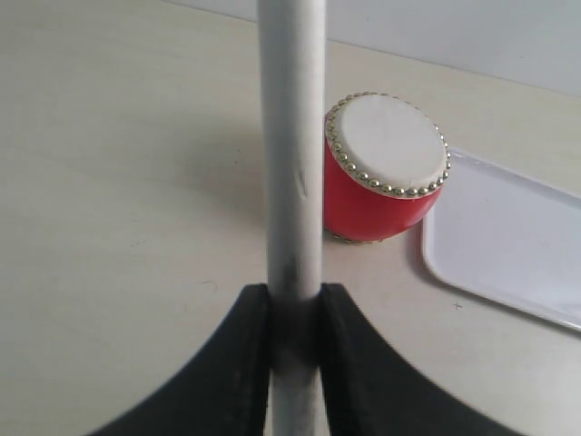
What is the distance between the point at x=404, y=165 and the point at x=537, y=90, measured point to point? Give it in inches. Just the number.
17.8
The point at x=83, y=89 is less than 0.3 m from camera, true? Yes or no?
No.
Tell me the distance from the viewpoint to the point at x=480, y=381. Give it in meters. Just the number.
0.419
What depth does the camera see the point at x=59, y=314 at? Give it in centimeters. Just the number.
35.6
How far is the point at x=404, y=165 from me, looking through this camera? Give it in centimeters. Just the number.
38.8
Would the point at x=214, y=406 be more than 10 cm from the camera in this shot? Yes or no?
No.
